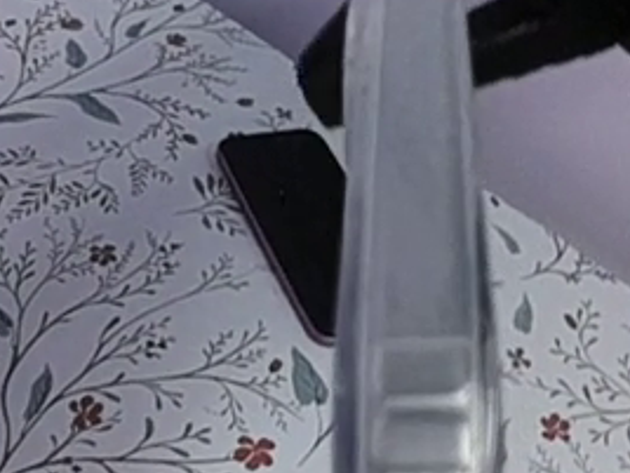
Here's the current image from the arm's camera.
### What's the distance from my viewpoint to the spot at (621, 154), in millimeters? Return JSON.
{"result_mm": 522}

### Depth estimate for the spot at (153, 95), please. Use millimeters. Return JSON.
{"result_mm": 492}

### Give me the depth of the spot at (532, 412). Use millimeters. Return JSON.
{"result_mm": 407}

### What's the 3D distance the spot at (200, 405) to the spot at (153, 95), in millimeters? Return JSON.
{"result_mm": 218}

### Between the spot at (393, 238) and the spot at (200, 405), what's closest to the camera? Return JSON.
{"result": "spot at (393, 238)"}

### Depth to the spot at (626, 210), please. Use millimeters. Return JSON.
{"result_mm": 540}

